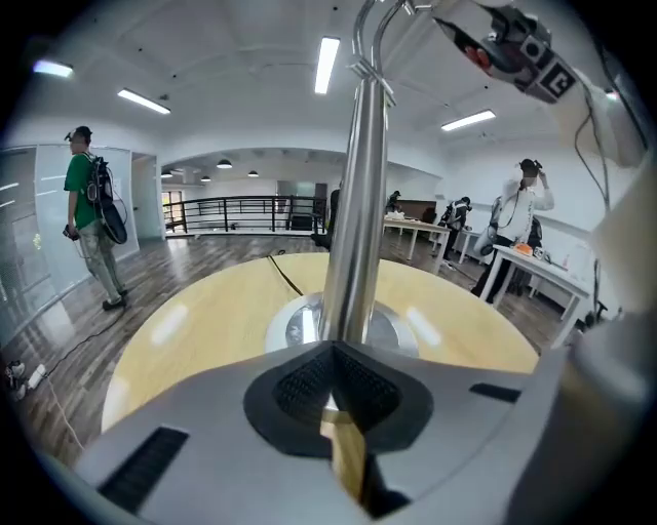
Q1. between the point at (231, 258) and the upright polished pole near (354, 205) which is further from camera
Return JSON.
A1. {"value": "point at (231, 258)"}

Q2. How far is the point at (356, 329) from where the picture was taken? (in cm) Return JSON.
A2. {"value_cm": 12.1}

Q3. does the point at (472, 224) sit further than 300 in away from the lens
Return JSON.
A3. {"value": false}

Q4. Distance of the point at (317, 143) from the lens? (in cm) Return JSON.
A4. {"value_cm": 305.6}

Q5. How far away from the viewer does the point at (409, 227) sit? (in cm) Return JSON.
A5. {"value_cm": 182.1}

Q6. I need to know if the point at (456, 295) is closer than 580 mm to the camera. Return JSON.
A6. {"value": true}

